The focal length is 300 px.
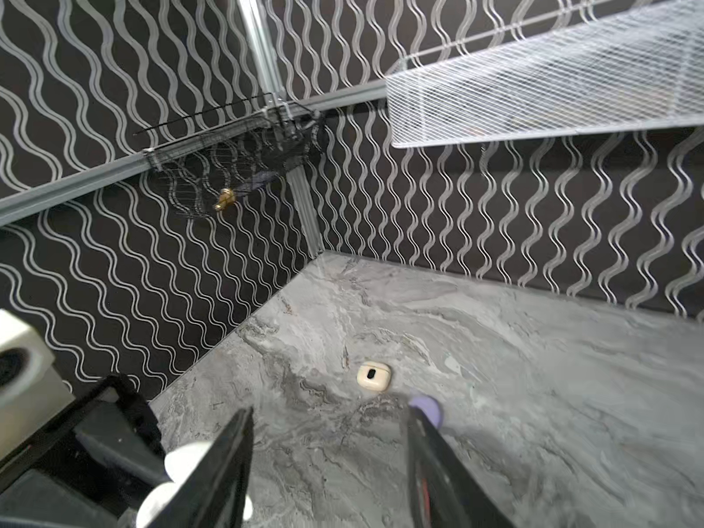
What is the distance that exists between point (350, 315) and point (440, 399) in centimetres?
25.2

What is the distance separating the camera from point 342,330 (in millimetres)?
622

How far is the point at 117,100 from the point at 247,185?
0.262 metres

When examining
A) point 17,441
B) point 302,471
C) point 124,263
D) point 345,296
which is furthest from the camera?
point 345,296

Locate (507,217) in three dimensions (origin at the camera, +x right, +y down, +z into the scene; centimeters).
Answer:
(30.8, -8.8, 61.6)

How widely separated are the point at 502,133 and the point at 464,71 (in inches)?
3.79

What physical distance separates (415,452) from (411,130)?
47.8 centimetres

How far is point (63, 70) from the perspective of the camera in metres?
0.419

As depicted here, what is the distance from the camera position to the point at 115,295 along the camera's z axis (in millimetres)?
529

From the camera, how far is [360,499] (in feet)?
1.236

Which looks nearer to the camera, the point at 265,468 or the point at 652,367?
the point at 265,468

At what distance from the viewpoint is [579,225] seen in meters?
0.556

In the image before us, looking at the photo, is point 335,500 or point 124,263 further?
point 124,263

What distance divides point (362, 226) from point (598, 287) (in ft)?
1.691

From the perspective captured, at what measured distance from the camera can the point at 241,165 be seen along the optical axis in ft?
2.332

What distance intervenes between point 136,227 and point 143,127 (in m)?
0.179

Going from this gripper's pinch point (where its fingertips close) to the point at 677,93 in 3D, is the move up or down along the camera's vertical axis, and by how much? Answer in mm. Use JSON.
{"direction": "up", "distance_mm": 211}

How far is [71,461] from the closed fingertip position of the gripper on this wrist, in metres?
0.164

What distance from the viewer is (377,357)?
1.806ft

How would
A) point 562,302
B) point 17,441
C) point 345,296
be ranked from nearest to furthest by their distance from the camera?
point 17,441
point 562,302
point 345,296

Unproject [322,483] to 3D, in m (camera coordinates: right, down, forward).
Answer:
(-0.042, 0.274, 0.397)

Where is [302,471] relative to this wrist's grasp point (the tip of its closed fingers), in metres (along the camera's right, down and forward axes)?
(-0.062, 0.222, 0.318)

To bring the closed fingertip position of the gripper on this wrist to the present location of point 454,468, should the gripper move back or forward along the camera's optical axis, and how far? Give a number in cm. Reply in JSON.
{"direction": "back", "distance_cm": 2.4}

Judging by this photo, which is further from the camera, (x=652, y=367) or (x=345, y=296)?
(x=345, y=296)

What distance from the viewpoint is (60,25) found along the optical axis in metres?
0.408

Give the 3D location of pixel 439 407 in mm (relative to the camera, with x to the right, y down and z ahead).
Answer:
(127, 199, 454)

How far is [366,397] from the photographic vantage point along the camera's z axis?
1.603ft
